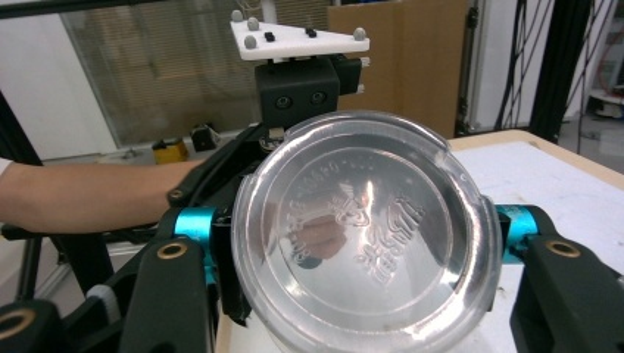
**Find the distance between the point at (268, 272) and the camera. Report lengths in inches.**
3.2in

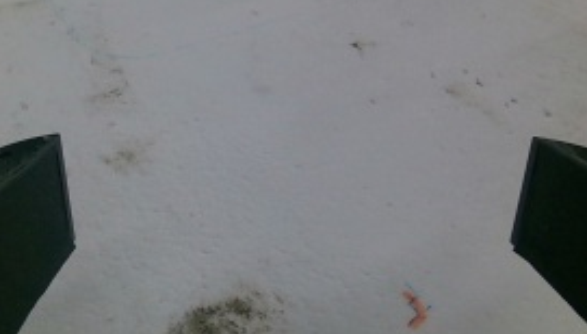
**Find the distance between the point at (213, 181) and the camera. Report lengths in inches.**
6.4in

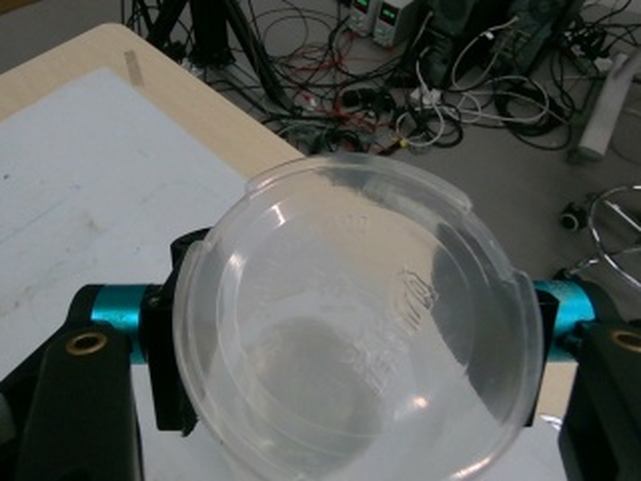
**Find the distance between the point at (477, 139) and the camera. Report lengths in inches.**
53.7in

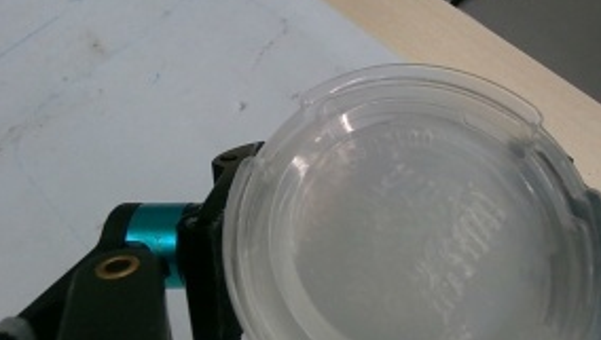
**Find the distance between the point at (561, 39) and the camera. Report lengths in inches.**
41.0in

